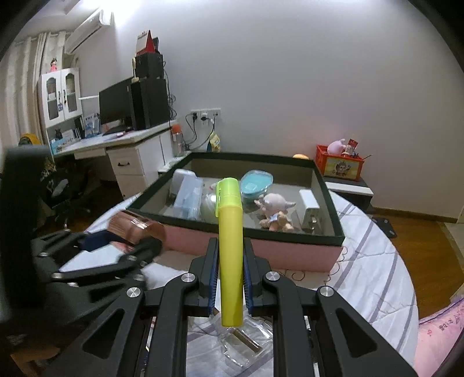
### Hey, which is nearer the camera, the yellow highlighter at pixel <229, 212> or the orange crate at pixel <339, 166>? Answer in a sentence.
It's the yellow highlighter.

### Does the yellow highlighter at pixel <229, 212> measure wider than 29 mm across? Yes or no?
no

